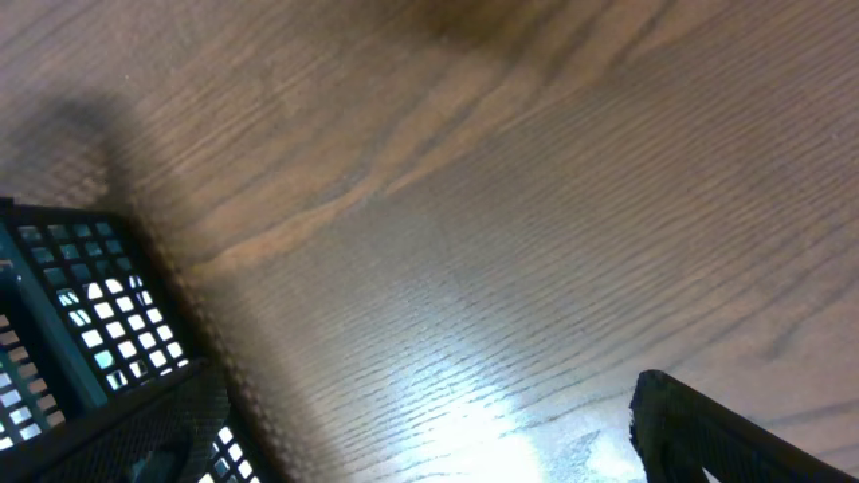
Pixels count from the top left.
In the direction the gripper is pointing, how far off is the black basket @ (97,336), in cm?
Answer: 10.5 cm
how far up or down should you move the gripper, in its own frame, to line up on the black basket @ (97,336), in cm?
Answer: down by 6.4 cm
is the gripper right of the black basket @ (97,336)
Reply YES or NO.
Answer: YES
